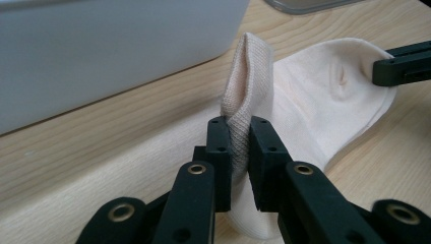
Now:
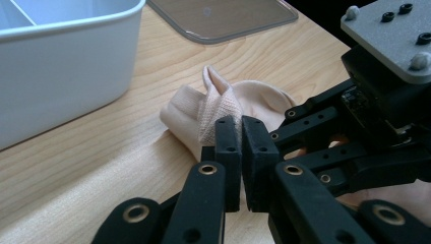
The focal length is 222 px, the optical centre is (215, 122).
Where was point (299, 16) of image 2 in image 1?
out of view
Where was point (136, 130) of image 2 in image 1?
hidden
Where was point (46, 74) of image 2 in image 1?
[191, 19]
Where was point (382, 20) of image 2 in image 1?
moved
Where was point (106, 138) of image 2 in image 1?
[214, 86]
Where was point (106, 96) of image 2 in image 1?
[216, 50]
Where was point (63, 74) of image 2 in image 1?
[200, 21]
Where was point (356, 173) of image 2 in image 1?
moved
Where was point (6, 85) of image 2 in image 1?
[168, 25]
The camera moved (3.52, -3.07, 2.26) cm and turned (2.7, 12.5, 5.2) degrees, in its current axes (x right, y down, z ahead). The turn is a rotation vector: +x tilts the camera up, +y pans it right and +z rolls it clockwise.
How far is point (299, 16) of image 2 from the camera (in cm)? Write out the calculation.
Match in image 1: out of view, so can't triangulate
Depth by eye ≈ 46.4 cm
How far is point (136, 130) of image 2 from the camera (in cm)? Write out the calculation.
Match in image 1: hidden, so can't triangulate
Depth by eye ≈ 16.9 cm
